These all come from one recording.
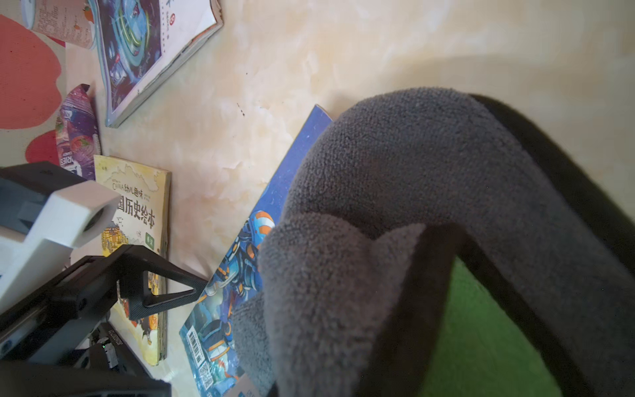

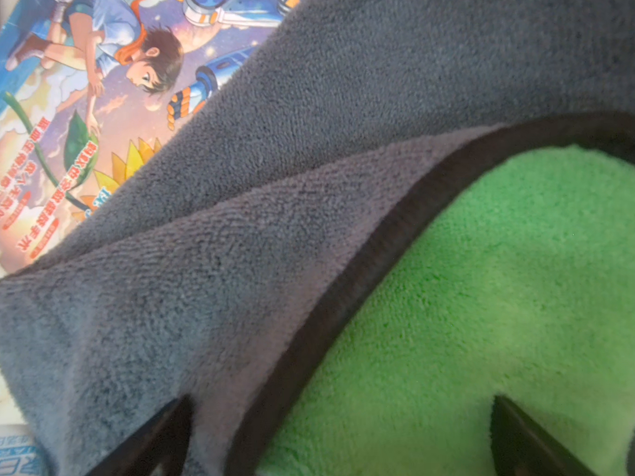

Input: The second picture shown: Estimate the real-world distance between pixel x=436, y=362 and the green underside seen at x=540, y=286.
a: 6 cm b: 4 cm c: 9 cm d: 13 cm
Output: b
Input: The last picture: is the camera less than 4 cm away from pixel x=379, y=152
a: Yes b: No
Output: b
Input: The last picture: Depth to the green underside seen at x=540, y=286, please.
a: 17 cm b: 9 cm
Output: b
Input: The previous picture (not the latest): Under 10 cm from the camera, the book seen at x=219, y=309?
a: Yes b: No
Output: b
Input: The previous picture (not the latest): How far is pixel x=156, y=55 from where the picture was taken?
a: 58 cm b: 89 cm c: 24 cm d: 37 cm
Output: c
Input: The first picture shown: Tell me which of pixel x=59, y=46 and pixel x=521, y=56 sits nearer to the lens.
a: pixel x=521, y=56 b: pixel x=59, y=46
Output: a
